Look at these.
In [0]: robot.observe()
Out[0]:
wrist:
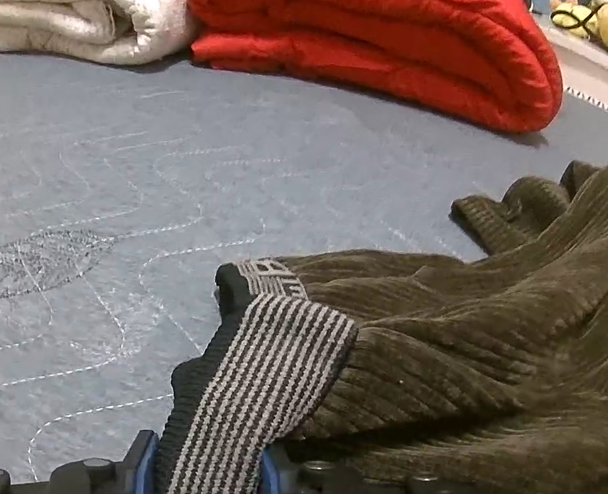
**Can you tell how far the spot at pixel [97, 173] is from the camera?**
457mm

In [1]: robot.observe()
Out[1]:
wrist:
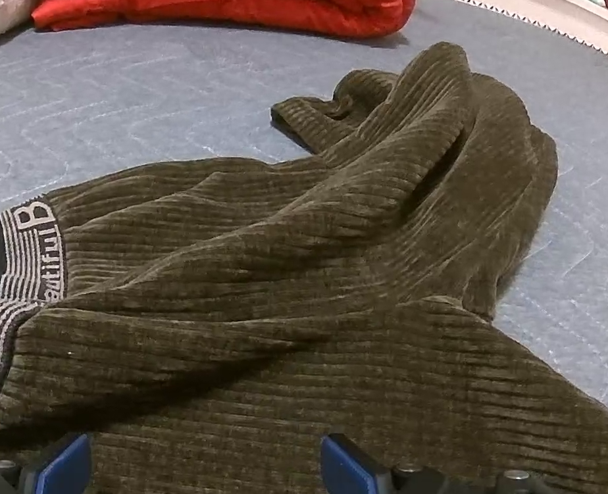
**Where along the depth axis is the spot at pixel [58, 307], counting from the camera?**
191mm

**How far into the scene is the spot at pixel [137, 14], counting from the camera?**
664mm

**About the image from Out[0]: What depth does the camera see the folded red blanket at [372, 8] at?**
638mm

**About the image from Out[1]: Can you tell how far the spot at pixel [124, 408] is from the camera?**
190mm

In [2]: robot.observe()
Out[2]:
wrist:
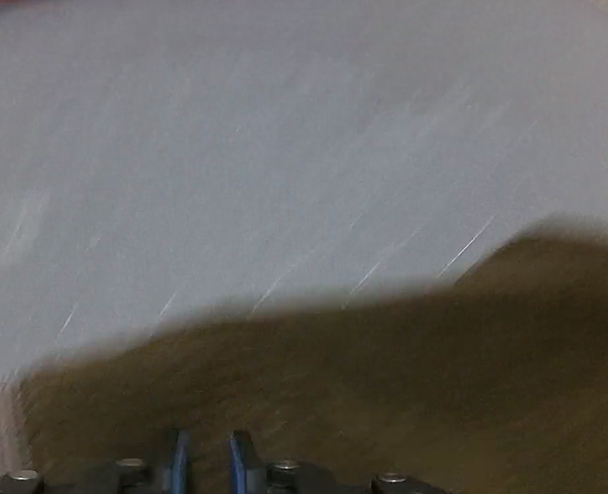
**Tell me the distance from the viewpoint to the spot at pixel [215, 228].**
301mm

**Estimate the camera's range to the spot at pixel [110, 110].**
383mm

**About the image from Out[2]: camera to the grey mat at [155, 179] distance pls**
328mm

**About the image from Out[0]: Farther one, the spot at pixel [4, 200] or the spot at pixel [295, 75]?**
The spot at pixel [295, 75]

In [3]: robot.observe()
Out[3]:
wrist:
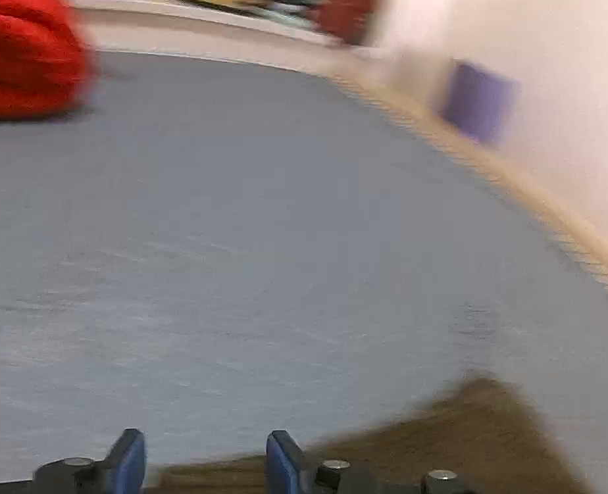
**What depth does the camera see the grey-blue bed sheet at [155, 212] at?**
494mm

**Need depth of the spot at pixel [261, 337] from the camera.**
383mm

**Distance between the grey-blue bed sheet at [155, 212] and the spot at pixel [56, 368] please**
238mm

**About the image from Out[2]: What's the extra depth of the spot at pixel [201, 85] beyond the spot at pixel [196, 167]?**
74mm

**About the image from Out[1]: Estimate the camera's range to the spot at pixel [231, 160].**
366mm

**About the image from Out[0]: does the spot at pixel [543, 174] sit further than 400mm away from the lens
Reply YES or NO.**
YES

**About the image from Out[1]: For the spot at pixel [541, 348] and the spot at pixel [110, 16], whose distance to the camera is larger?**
The spot at pixel [110, 16]

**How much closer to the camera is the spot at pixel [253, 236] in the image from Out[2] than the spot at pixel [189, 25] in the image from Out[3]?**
903mm

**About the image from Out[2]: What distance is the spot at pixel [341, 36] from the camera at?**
501mm

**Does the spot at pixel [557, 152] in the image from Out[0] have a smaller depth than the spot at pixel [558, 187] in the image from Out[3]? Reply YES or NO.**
YES

